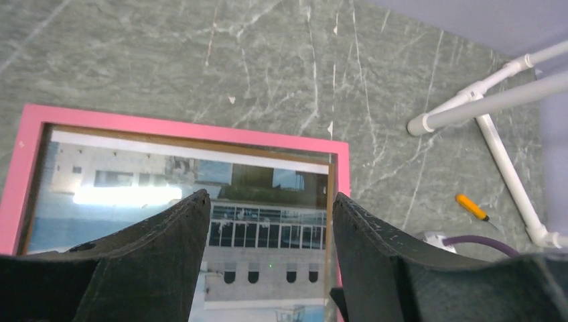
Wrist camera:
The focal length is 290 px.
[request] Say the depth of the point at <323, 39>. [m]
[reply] About 0.54 m from the camera.
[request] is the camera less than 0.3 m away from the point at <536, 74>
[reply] no
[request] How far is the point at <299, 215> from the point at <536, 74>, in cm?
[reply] Around 78 cm.
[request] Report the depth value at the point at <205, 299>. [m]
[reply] About 0.40 m from the camera.
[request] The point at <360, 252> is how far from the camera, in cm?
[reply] About 10 cm.
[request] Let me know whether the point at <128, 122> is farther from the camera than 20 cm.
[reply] yes
